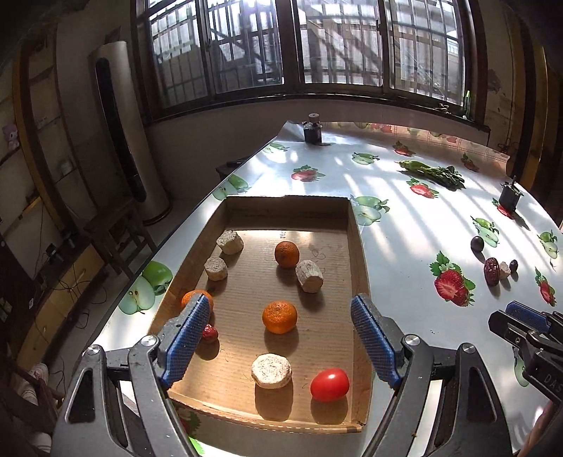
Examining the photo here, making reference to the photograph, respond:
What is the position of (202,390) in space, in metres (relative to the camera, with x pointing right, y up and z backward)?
(-0.076, -0.148, -0.159)

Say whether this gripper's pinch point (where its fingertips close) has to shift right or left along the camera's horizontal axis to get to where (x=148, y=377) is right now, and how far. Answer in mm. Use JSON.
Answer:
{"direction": "left", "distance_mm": 43}

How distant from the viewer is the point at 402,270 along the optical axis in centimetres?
24.9

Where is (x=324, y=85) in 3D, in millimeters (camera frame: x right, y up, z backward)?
(289, 999, -1149)

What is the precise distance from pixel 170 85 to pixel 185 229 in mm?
1978

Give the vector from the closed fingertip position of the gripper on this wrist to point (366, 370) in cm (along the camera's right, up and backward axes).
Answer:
(7.1, -7.5, -1.3)

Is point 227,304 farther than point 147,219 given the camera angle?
No

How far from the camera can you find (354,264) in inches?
9.80

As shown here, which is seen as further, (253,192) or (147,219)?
(147,219)

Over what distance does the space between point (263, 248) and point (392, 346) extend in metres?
0.24

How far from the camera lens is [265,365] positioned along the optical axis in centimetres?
15.3

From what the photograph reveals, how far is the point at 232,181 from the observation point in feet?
1.42

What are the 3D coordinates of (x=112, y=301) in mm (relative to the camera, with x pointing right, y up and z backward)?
(-1164, -444, -1109)

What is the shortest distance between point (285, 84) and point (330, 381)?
62.30 inches

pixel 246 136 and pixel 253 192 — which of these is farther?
pixel 246 136

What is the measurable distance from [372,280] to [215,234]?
0.758 feet

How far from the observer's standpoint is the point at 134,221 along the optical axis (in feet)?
4.30

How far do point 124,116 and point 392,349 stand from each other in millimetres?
1961

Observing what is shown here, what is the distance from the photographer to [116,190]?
57.01 inches

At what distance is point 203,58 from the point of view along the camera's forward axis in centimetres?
114.1

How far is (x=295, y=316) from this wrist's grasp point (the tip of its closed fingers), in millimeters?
80

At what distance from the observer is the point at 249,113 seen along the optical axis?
128.5 cm

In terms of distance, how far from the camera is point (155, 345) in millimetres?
67

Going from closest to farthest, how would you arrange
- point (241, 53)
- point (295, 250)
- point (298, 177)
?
1. point (295, 250)
2. point (298, 177)
3. point (241, 53)

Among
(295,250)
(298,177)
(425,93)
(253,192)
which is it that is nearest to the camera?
(295,250)

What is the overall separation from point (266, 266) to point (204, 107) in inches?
61.52

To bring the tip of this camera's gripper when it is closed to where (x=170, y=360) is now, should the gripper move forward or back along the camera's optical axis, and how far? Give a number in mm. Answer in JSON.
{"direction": "back", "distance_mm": 67}
